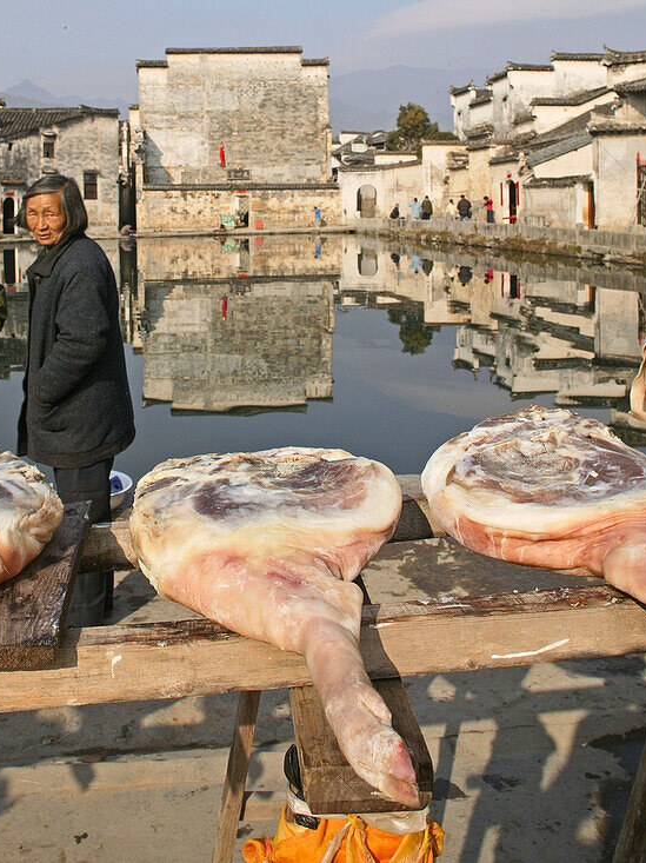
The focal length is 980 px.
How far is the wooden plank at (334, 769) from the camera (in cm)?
133.1
